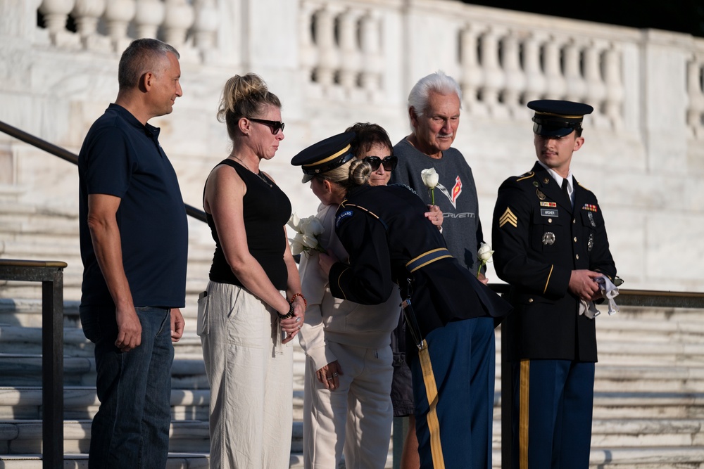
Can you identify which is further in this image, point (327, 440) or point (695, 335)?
point (695, 335)

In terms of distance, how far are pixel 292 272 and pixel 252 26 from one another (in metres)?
9.39

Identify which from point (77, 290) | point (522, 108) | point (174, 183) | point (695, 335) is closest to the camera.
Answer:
point (174, 183)

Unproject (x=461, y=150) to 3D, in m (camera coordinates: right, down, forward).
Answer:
(1.00, -0.77, 21.25)

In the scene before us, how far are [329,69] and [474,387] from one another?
10.8 m

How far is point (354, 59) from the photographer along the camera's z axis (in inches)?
804

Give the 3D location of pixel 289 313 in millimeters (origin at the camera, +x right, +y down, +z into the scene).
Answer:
(-256, 324, 9508)

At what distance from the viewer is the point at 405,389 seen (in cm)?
1059

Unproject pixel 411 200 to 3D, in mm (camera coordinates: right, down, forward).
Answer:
(251, -146, 9773)

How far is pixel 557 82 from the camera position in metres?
22.4

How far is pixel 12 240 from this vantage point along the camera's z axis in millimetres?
15219

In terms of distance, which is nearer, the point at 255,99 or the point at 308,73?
the point at 255,99

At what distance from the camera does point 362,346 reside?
392 inches

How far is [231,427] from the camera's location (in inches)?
359

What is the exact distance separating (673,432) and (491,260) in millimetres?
3314

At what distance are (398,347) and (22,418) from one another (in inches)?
70.6

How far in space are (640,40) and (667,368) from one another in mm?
7469

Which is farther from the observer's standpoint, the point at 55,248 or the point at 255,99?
the point at 55,248

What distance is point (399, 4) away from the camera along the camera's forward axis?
68.7 feet

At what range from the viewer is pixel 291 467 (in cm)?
1186

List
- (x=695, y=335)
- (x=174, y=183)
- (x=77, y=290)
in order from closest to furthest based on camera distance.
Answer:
(x=174, y=183)
(x=77, y=290)
(x=695, y=335)

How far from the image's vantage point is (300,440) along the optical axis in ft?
41.0

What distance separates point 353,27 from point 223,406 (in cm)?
1161
